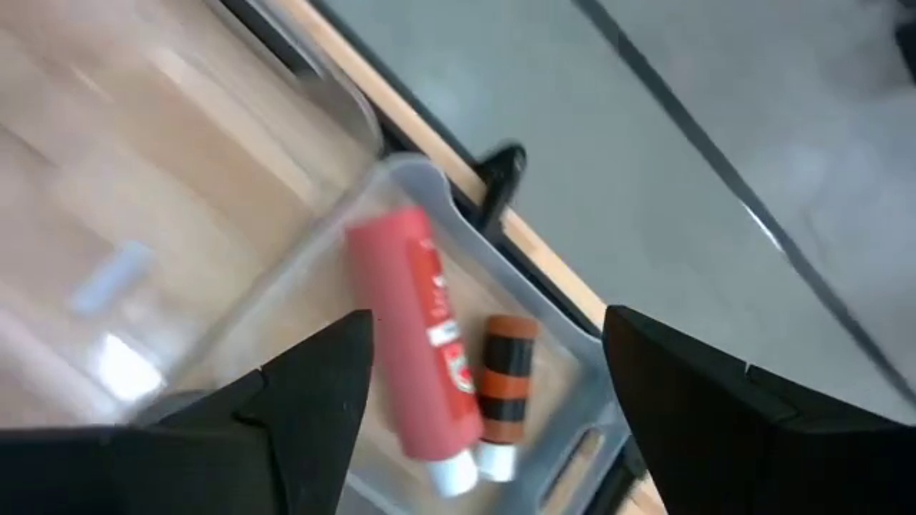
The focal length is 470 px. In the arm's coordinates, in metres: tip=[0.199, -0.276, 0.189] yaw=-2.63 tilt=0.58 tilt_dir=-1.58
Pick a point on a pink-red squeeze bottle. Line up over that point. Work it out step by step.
Pink-red squeeze bottle: pixel (398, 278)
Spot straight below the gripper: (389, 324)
Error right in the picture: about 0.003 m
Error up in the picture: about 0.024 m
Picture right, in the arm's axes = (cos(yaw), sin(yaw)) = (cos(-2.63), sin(-2.63)) = (-0.872, -0.490)
Picture up, in the arm's axes = (-sin(yaw), cos(yaw)) = (0.490, -0.872)
Move = error right * picture right + error up * picture up = 0.003 * (-0.872, -0.490) + 0.024 * (0.490, -0.872) = (0.009, -0.022) m
New position = tip + move = (0.199, -0.276) + (0.009, -0.022) = (0.208, -0.298) m
Distance to move = sqrt(0.009^2 + (-0.022)^2) = 0.024 m
Lined up before moving (within 0.02 m)? 0.024 >= 0.02, so no
